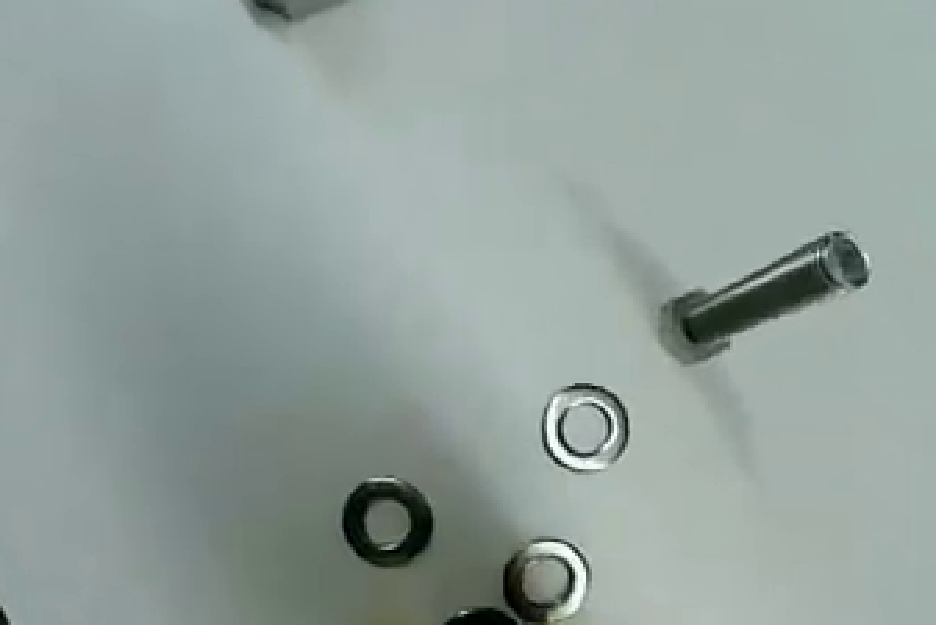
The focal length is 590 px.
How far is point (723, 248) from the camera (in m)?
0.133
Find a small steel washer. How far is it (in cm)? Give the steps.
Pixel: (381, 490)
Endpoints: (343, 522), (431, 522)
Size in the image = 431 − 343 = 88 px
Real size ≈ 2.0 cm
Distance from the camera = focal length × real size ÷ size in the image = 590 × 2.0 ÷ 88 = 13.4 cm
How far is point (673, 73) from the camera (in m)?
0.138
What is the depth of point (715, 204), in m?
0.134
